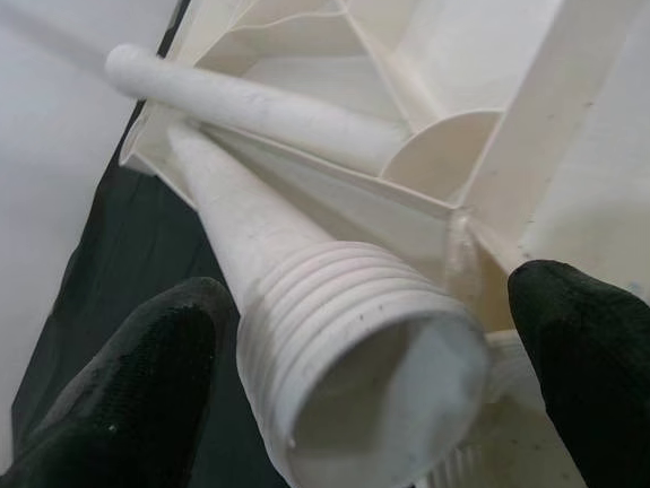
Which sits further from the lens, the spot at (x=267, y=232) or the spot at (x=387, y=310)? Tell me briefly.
It would be the spot at (x=267, y=232).

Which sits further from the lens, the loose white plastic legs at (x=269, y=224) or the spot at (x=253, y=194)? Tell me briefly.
It would be the spot at (x=253, y=194).

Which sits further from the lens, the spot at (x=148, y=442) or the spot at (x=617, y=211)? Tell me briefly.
It would be the spot at (x=617, y=211).

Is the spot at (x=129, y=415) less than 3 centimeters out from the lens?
No.

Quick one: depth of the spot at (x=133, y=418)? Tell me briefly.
6.3 centimeters.

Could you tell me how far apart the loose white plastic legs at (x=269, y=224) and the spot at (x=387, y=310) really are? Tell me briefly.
About 7.2 centimeters apart.

